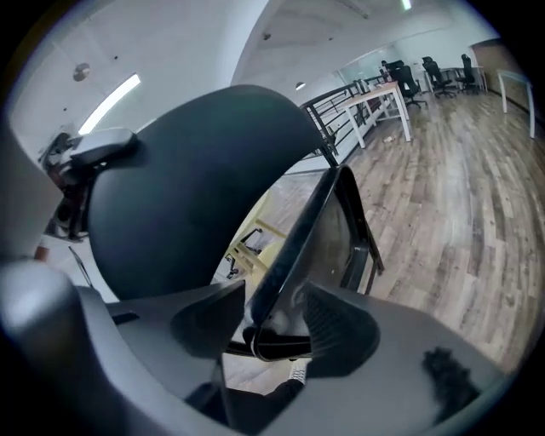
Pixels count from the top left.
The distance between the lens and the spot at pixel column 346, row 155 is 165 cm.
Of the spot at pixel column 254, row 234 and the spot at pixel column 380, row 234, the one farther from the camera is the spot at pixel column 254, row 234.
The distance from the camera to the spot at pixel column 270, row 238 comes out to 157 cm.
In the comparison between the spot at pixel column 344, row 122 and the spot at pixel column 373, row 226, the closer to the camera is the spot at pixel column 373, row 226.
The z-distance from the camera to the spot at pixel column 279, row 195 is 229 cm.
